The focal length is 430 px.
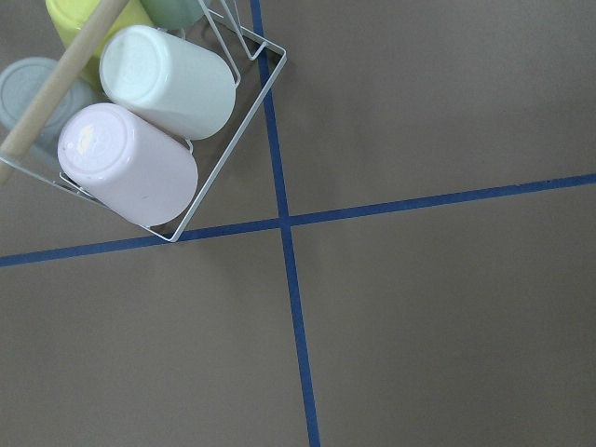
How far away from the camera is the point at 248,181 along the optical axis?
0.435 meters

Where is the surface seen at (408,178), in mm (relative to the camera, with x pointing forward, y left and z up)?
(432, -109, 48)

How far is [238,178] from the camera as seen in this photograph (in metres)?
0.436

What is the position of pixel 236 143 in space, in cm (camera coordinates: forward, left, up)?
(44.0, 6.3, 8.4)

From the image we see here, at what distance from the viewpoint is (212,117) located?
338 millimetres

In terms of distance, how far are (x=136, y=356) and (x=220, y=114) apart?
243mm

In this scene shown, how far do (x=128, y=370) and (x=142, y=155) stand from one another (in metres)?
0.233

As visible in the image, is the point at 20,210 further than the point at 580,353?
Yes

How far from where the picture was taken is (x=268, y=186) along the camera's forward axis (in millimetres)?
434

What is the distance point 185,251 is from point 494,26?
39.4 cm

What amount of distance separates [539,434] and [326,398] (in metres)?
0.198

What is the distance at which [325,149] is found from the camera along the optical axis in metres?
0.438

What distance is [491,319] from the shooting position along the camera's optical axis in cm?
41.1

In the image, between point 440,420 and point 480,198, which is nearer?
point 440,420

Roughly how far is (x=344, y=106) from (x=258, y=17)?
0.441ft

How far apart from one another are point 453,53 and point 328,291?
278mm

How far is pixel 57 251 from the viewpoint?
42.9 centimetres

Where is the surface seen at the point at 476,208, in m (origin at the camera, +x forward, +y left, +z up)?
(0.426, -0.175, 0.018)

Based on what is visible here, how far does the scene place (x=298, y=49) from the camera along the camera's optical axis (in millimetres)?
453

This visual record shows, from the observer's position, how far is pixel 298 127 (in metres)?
0.442
